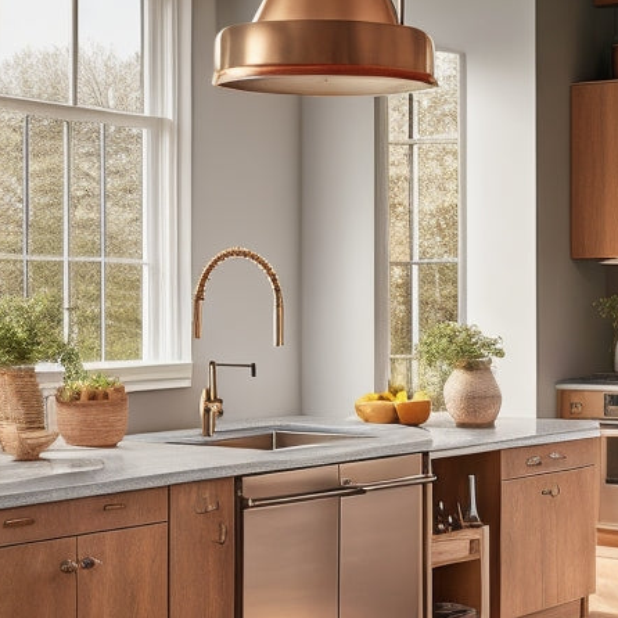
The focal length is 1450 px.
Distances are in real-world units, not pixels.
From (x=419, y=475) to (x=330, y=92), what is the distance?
1445 millimetres

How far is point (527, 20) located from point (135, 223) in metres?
2.05

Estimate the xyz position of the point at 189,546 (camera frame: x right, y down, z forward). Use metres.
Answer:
(-0.33, 0.65, 3.95)

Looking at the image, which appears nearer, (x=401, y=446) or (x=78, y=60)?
(x=401, y=446)

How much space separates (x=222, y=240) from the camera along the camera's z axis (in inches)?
273

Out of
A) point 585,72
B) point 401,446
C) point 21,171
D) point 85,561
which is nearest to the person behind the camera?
point 85,561

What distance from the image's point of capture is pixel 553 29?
6.91 m

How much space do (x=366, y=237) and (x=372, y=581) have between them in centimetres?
279

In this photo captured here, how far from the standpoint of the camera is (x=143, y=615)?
12.5ft

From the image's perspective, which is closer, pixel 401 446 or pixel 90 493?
pixel 90 493

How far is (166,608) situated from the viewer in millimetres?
3871

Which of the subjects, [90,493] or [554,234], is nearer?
[90,493]

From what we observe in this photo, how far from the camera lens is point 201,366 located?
6.85 metres

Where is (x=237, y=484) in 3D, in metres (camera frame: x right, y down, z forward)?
(-0.20, 0.50, 4.10)

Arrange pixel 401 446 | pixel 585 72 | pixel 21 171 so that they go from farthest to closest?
pixel 585 72 > pixel 21 171 > pixel 401 446

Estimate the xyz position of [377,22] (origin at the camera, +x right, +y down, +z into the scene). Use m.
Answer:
(0.16, -0.67, 3.43)

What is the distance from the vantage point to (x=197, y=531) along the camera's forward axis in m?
3.98

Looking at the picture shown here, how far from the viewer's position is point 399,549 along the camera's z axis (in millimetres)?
4659

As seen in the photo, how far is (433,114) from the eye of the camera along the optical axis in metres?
7.09

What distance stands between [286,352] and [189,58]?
4.96ft

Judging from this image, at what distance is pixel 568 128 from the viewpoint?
715cm

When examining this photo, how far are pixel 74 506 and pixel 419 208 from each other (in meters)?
3.80

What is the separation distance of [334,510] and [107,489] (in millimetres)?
932
